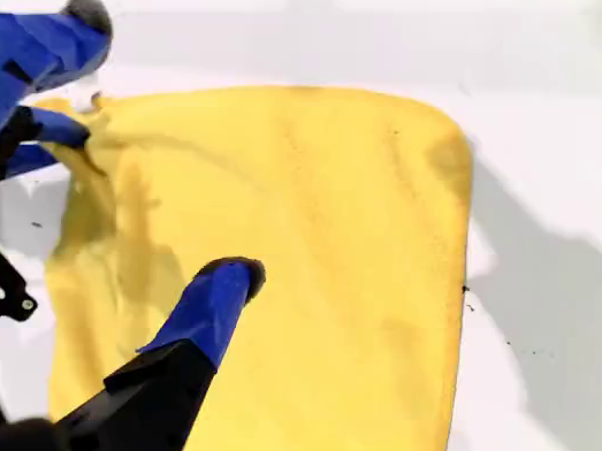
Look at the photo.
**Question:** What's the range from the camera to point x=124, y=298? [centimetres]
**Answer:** about 35.9 cm

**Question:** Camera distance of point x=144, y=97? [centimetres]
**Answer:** about 32.6 cm

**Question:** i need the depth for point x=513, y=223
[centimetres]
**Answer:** about 22.1 cm

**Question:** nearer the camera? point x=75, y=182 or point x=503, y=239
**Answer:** point x=503, y=239

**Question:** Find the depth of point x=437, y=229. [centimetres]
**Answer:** about 23.6 cm

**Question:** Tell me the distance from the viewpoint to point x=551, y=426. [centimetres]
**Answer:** about 22.5 cm

